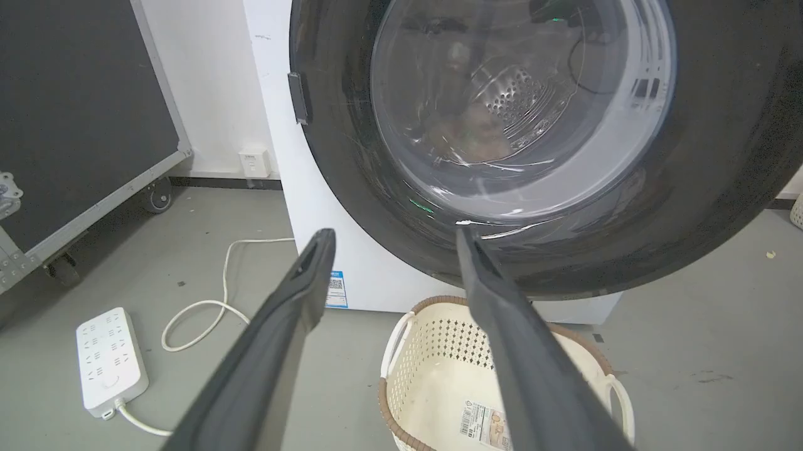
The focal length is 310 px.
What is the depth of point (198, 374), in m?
0.570
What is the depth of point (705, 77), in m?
0.309
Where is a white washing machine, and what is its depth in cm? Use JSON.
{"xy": [517, 118], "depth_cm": 43.6}
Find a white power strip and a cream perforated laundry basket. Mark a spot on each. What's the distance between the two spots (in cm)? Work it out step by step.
White power strip: pixel (110, 357), depth ≈ 56.8 cm
Cream perforated laundry basket: pixel (439, 374), depth ≈ 56.0 cm
Difference in the image plane ≈ 63.4 cm
Depth difference = 56.8 − 56.0 = 0.8 cm
Total distance = √(difference in the image plane² + depth difference²) = √(63.4² + 0.8²) = 63.4 cm
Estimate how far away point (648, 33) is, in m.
0.342
